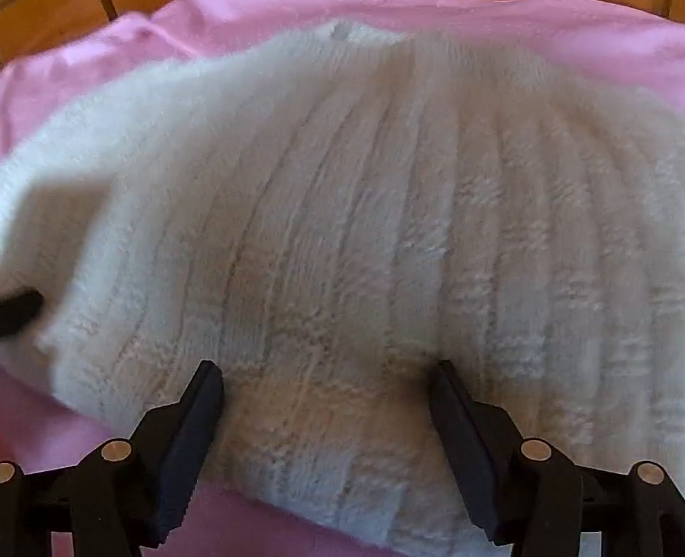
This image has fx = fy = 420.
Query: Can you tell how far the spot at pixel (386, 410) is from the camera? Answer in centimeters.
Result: 11.9
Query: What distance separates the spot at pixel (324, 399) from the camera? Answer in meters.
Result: 0.123
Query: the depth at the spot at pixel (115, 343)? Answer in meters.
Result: 0.140
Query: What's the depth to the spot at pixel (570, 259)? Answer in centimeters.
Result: 13.2
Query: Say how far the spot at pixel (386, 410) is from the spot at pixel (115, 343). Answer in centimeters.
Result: 10.2
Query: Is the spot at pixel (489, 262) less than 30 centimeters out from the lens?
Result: yep
